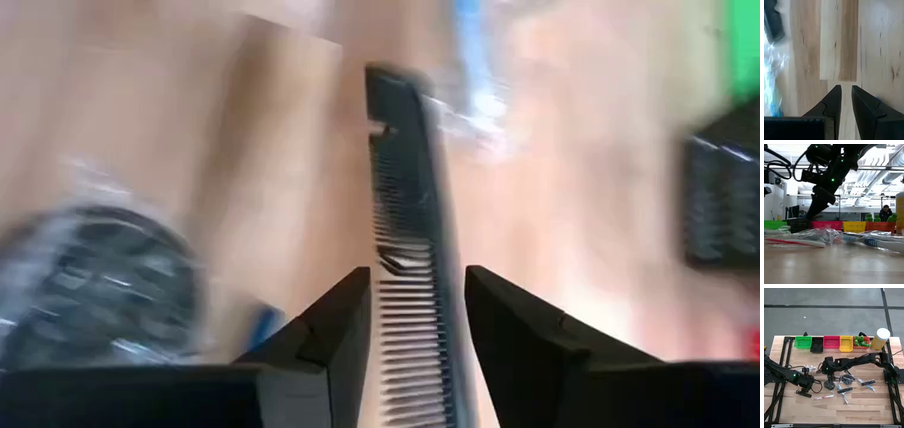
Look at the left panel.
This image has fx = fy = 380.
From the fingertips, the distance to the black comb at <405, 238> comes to 0.06 m.
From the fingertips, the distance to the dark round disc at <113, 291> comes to 0.11 m.
